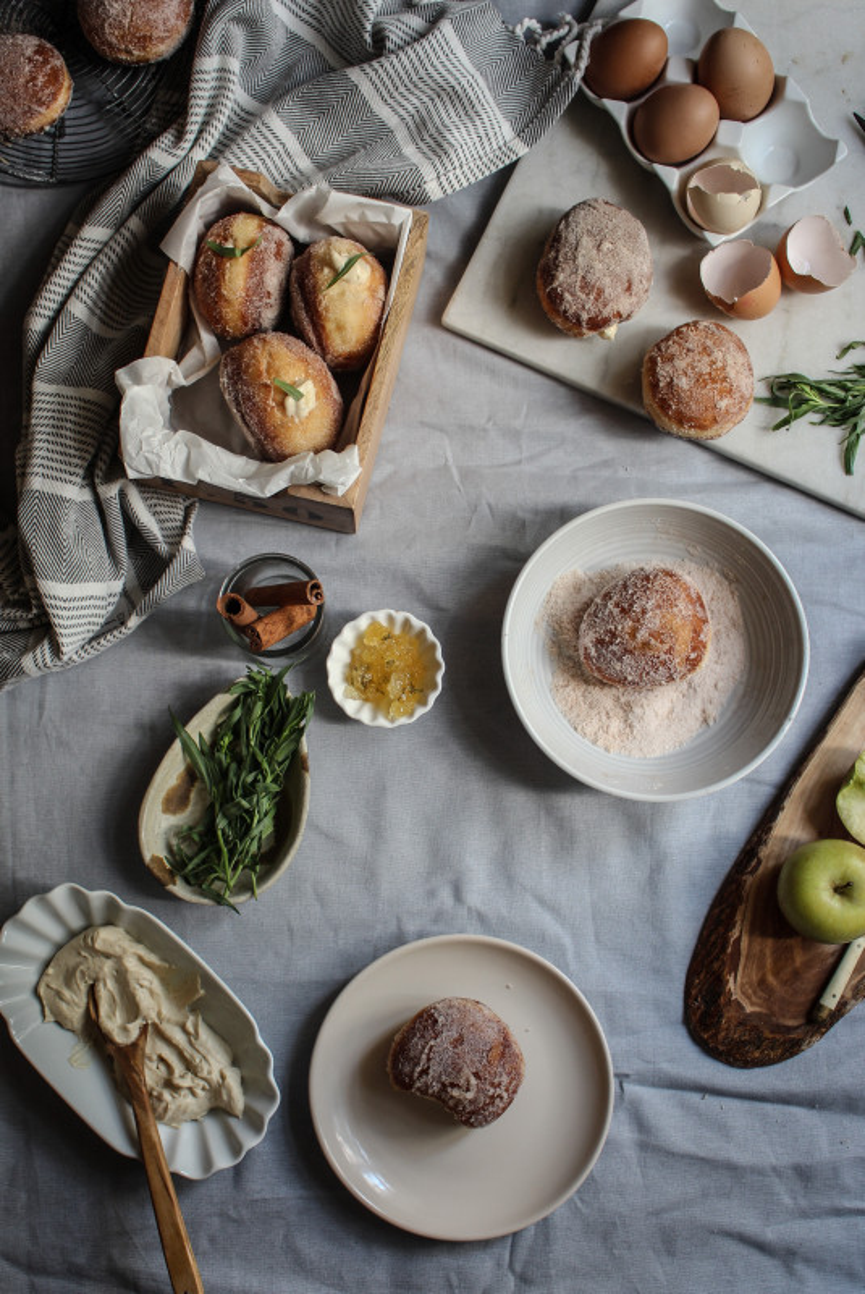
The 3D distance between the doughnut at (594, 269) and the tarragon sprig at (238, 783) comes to 15 inches.
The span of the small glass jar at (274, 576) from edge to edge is 3 inches.
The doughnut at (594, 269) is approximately 3 inches in width.
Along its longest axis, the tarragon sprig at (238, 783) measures 6 inches.
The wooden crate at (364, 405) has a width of 6 inches.
